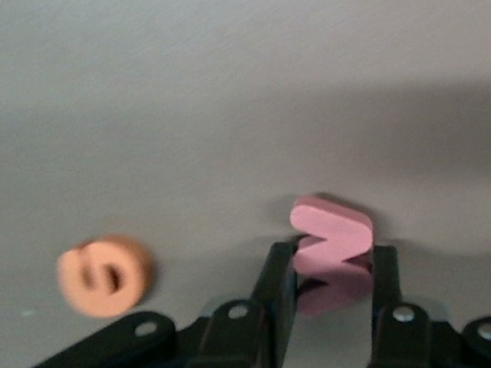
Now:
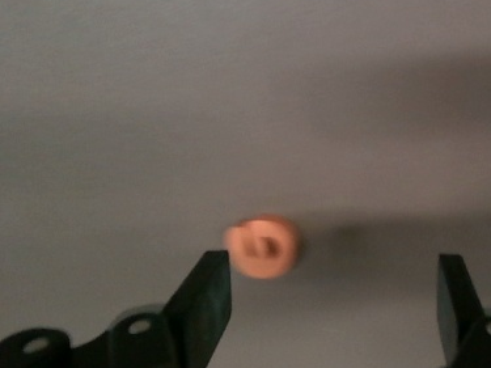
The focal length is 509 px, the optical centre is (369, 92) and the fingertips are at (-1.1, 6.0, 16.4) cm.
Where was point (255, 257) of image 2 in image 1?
[93, 289]
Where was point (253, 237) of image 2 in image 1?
[92, 265]
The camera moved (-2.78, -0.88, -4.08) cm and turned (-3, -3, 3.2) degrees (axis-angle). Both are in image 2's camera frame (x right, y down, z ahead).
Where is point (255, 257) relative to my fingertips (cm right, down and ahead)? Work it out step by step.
In image 1: (93, 289)
Lens distortion: small
Corrected for the turn = (93, 289) rotated by (3, 3, -3.2) degrees = (141, 268)
Parallax in x = 141 − 255 = -114 px
Pixels from centre = 141 − 369 = -228 px
Depth = (focal length × move right − pixels from centre × move ahead) ÷ parallax = (509 × (-2.78) − (-228) × (-4.08)) ÷ (-114) = (-1415.02 − 930.24) ÷ (-114) = -2345.26 ÷ (-114) = 20.6 cm
Right of the camera = (x − centre x) × depth ÷ focal length = (255 − 369) × 20.6 ÷ 509 = -4.6 cm
Down from the camera = (y − centre y) × depth ÷ focal length = (257 − 92) × 20.6 ÷ 509 = 6.7 cm
Offset = (right, down, depth) − fingertips = (-4.6, 6.7, 20.6) − (-1.1, 6.0, 16.4) = (-3.5, 0.7, 4.2) cm
Between the fingers? no
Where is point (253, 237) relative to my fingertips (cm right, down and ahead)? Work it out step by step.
In image 1: (92, 265)
Lens distortion: small
Corrected for the turn = (92, 265) rotated by (3, 3, -3.2) degrees = (139, 245)
Parallax in x = 139 − 253 = -114 px
Pixels from centre = 139 − 369 = -230 px
Depth = (focal length × move right − pixels from centre × move ahead) ÷ parallax = (509 × (-2.78) − (-230) × (-4.08)) ÷ (-114) = (-1415.02 − 938.4) ÷ (-114) = -2353.42 ÷ (-114) = 20.6 cm
Right of the camera = (x − centre x) × depth ÷ focal length = (253 − 369) × 20.6 ÷ 509 = -4.7 cm
Down from the camera = (y − centre y) × depth ÷ focal length = (237 − 92) × 20.6 ÷ 509 = 5.9 cm
Offset = (right, down, depth) − fingertips = (-4.7, 5.9, 20.6) − (-1.1, 6.0, 16.4) = (-3.6, -0.1, 4.2) cm
Between the fingers? no
